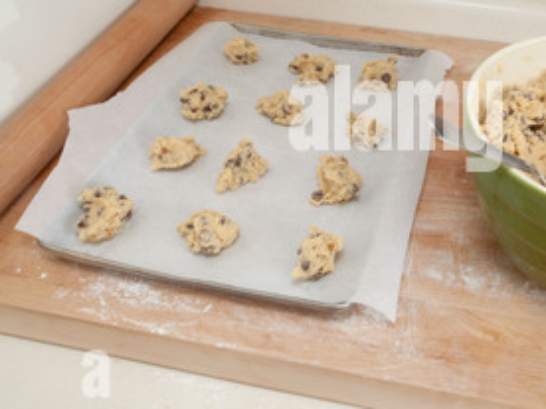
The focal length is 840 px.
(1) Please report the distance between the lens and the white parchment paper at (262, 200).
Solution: approximately 79.3 cm
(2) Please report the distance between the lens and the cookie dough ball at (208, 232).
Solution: approximately 72.8 cm
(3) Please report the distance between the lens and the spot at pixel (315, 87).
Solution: approximately 92.8 cm
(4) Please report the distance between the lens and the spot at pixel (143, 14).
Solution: approximately 96.1 cm
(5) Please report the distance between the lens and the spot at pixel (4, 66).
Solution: approximately 78.7 cm
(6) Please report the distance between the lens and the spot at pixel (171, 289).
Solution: approximately 71.0 cm
